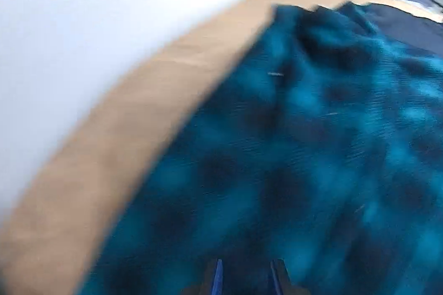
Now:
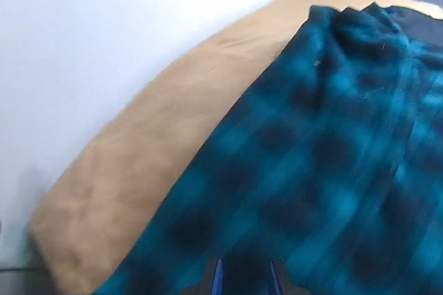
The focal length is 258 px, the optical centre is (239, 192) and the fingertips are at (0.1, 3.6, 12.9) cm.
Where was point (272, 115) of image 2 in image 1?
[220, 140]
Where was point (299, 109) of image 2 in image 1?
[253, 131]
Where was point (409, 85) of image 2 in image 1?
[386, 97]
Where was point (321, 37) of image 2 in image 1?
[284, 42]
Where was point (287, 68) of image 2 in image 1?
[242, 80]
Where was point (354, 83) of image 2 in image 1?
[319, 96]
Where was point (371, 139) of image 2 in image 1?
[338, 167]
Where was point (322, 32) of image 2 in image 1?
[286, 35]
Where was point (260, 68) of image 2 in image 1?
[213, 80]
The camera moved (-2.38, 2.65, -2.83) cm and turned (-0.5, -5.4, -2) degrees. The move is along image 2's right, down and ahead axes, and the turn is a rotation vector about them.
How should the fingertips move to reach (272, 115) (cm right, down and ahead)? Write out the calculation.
In image 1: (220, 140)
Lens distortion: small
Corrected for the turn = (220, 140) rotated by (0.5, 5.4, 2) degrees = (246, 138)
Shift in x = 246 − 272 = -26 px
Pixels from centre = 246 − 239 = 7 px
Depth = (focal length × move right − pixels from centre × move ahead) ÷ shift = (258 × (-2.38) − 7 × (-2.83)) ÷ (-26) = (-614.04 − (-19.81)) ÷ (-26) = -594.23 ÷ (-26) = 22.9 cm
Right of the camera ≈ 3.0 cm
Down from the camera ≈ -7.1 cm
From the fingertips = (right, down, depth) − fingertips = (3.0, -7.1, 22.9) − (0.1, 3.6, 12.9) = (2.9, -10.7, 10.0) cm
Is that point where the fingertips would close? no
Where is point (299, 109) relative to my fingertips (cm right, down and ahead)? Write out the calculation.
In image 1: (253, 131)
Lens distortion: too large to triangulate
Depth by eye ≈ 21.6 cm
Right of the camera ≈ 5.3 cm
Down from the camera ≈ -7.4 cm
From the fingertips = (right, down, depth) − fingertips = (5.3, -7.4, 21.6) − (0.1, 3.6, 12.9) = (5.2, -11.0, 8.7) cm
Is that point where the fingertips would close? no
